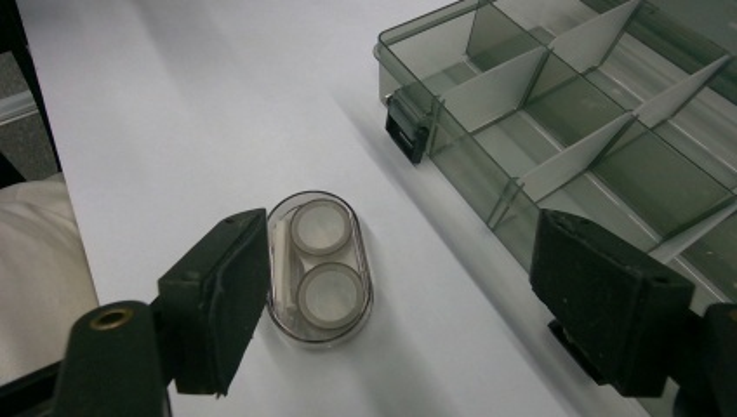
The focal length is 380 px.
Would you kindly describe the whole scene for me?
A white tabletop holds a small clear oval case with two round pieces inside, sitting between the dark jaws of a gripper. To the right is a translucent grey-green box divided into compartments, with a black latch on its side. At the left edge, past the table, some pale fabric and a bit of the floor can be seen.
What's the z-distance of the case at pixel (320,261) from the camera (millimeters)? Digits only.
156
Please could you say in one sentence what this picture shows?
It shows a gripper's dark jaws over a white table with a small clear oval case and a larger see-through box with dividers.
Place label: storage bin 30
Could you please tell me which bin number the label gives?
The label gives bin number 30.
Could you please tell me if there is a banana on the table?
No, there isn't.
